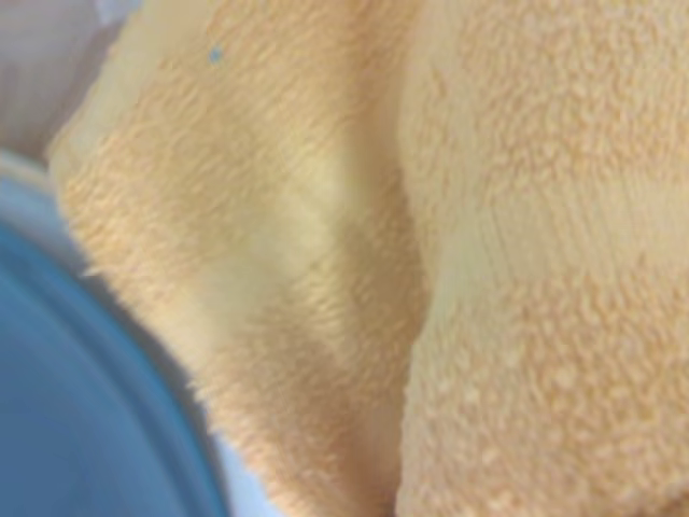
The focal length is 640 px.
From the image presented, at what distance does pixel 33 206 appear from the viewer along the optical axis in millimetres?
163

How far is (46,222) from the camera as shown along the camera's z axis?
163mm

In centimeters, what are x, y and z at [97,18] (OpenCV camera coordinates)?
(-6.2, -5.9, 15.8)

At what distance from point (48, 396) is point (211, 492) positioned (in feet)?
0.159

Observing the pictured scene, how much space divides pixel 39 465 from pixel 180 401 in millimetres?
42

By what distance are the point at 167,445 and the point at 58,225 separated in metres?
0.061

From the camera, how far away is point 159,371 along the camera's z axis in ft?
0.530

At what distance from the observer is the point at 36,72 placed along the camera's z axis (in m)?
0.161

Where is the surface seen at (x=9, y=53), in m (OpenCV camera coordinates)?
(-0.085, -0.052, 0.161)

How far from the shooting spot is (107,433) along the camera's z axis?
16.5 centimetres

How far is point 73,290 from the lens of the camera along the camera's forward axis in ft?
0.536

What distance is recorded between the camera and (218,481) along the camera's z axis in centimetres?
16.1

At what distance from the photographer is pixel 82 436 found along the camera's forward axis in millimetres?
166

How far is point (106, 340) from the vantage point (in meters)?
0.163

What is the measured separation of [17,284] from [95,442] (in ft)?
0.146

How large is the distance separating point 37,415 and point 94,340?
25 mm

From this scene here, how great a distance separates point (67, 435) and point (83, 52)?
96 mm

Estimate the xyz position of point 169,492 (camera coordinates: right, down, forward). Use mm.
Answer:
(-46, 58, 163)
